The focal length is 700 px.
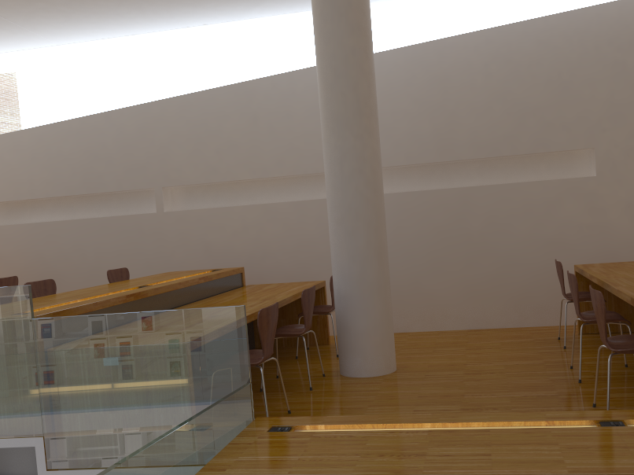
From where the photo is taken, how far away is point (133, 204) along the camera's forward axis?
7.70 meters

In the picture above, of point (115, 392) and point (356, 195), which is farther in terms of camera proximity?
point (356, 195)

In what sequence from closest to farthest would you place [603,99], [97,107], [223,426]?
[223,426] → [603,99] → [97,107]

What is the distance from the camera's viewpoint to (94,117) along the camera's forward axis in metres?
7.52

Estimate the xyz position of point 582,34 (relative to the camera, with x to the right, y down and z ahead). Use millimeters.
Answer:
(2437, -1857, 6385)

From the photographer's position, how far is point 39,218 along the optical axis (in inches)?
314

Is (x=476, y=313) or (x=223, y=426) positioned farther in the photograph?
(x=476, y=313)

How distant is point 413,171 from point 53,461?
4.53m

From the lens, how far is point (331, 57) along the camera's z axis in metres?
5.00

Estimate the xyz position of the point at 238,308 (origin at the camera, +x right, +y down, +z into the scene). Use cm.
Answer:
(-37, 34, 335)

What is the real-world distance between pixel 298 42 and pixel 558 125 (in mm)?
2688

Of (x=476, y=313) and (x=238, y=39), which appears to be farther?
(x=238, y=39)

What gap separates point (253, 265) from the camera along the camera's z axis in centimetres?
718

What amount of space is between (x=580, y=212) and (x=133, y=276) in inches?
181

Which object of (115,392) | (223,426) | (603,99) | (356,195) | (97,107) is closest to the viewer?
(223,426)

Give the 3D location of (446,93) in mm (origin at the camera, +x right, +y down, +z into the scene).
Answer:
(1239, -1379, 6682)

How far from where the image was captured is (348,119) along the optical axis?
16.4 ft

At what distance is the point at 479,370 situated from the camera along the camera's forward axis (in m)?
4.96

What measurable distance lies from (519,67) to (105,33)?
13.7 ft

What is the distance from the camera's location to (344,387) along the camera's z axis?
477 cm

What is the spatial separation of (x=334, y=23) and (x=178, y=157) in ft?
9.51

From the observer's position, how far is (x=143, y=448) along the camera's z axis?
245 centimetres

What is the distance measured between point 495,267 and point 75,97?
4.80 meters
